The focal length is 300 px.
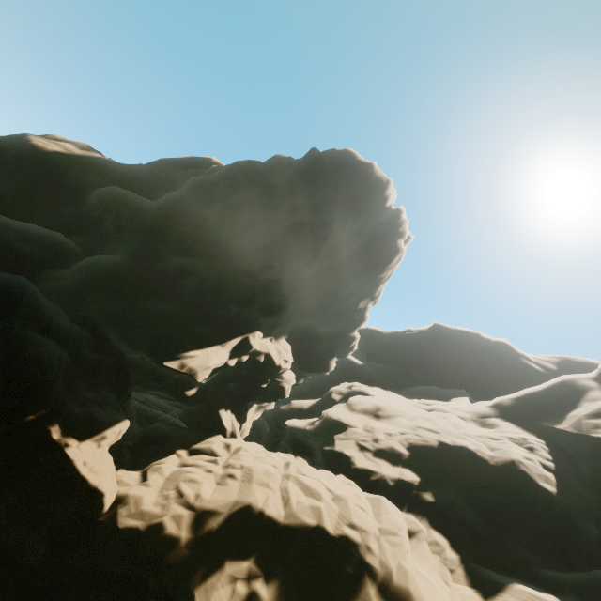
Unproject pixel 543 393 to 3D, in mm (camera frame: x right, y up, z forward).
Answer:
(20624, -7939, 25531)

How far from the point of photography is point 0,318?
30.9 ft

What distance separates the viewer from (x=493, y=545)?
14109mm

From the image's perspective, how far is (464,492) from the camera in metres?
16.7

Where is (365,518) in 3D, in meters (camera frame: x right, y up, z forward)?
(2.72, -9.10, 12.52)

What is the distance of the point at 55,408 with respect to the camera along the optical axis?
10086 millimetres

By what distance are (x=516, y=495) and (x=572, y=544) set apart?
8.87 feet

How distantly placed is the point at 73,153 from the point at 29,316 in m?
26.2

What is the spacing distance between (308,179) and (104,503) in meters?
21.1

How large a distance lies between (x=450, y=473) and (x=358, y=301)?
17578mm

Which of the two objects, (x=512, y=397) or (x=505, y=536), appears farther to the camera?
(x=512, y=397)

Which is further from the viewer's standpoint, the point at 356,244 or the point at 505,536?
the point at 356,244

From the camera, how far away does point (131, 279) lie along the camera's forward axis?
15875 millimetres

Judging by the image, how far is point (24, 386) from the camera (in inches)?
371

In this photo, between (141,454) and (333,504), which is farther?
(141,454)

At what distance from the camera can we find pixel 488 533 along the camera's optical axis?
1465 centimetres

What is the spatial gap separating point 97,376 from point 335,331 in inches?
972

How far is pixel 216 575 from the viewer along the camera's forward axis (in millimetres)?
9656

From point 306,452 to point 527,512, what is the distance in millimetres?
14794

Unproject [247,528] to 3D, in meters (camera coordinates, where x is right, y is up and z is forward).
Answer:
(-1.96, -8.40, 11.08)

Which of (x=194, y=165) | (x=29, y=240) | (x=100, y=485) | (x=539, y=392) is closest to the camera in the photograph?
(x=100, y=485)

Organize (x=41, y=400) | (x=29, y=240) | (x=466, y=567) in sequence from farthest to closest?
1. (x=29, y=240)
2. (x=466, y=567)
3. (x=41, y=400)

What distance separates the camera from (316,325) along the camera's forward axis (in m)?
32.4
